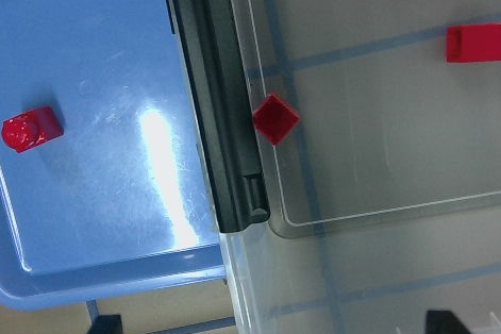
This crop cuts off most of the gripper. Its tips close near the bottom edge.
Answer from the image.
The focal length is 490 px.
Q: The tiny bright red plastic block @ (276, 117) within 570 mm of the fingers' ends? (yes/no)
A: yes
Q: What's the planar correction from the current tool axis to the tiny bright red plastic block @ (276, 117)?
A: 21 mm to the right, 52 mm up
